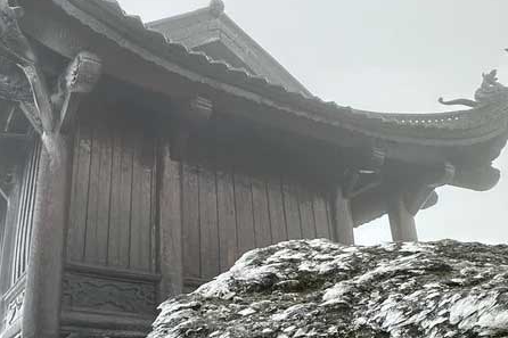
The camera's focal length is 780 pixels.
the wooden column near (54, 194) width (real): 22 cm.
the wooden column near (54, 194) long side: 184 cm.
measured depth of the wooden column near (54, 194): 504 cm.
